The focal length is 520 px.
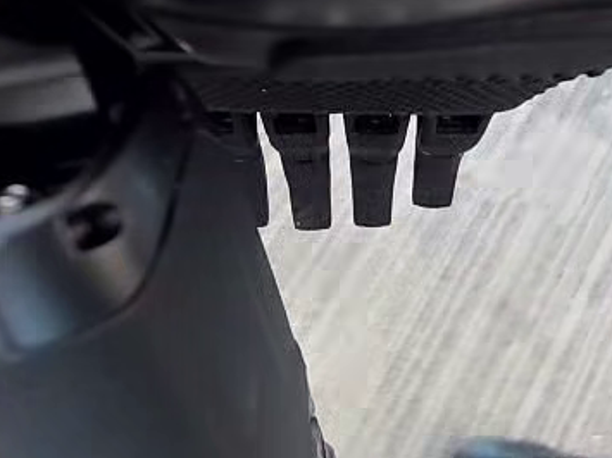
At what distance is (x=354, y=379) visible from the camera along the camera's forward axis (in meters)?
0.638

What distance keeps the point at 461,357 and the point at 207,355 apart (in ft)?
2.058

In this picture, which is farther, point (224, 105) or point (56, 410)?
point (224, 105)

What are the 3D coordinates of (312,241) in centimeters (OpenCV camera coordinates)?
(1.0, 1.6, 67.5)

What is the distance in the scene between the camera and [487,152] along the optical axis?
68.7 cm

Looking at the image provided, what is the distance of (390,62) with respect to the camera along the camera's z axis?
2.42 inches

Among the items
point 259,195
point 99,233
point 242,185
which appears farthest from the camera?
point 259,195

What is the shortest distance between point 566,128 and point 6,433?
766mm

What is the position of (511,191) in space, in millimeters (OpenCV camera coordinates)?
(276, -49, 673)

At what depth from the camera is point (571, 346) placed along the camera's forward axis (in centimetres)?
62.7

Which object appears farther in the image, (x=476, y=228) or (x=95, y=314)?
(x=476, y=228)

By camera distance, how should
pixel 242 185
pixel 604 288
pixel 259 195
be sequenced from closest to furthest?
pixel 242 185 → pixel 259 195 → pixel 604 288

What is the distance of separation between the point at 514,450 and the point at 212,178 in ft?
2.132

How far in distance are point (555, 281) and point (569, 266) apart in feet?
0.093

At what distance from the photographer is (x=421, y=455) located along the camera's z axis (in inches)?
24.24

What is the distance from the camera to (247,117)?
11.8cm

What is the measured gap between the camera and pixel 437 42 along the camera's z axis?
57 mm

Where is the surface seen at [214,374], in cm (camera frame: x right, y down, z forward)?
(-0.9, 1.5, 5.8)

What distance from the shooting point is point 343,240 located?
673 millimetres

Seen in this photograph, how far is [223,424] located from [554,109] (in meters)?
0.755

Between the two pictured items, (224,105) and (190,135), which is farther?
(224,105)

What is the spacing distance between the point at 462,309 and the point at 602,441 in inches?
8.53

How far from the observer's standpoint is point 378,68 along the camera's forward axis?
0.206 ft
